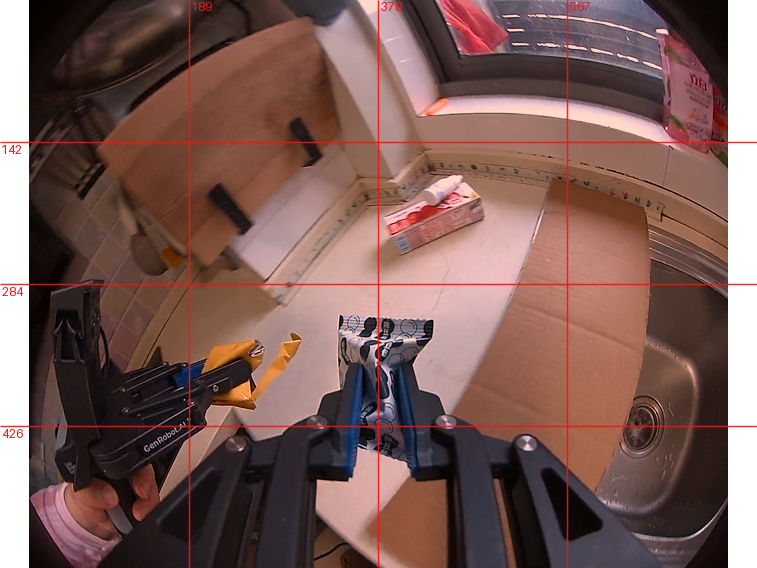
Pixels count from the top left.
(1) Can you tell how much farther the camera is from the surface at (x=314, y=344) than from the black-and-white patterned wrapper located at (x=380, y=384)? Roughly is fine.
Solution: approximately 24 cm
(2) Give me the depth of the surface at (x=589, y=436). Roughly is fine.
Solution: approximately 15 cm
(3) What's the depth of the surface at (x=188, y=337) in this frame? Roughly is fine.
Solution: approximately 53 cm
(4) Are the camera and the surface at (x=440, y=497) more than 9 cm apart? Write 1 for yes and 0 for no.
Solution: 1
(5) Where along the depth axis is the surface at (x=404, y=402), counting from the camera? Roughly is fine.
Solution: approximately 9 cm
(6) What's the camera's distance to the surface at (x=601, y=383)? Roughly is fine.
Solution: approximately 17 cm
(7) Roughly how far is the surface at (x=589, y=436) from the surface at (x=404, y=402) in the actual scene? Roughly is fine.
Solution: approximately 20 cm
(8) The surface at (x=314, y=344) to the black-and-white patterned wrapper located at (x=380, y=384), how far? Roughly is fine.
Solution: approximately 26 cm
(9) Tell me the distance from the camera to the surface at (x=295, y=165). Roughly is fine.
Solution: approximately 35 cm
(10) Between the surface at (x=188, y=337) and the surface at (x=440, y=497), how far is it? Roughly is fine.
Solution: approximately 63 cm
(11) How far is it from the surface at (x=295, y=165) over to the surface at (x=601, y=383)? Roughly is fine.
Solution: approximately 46 cm
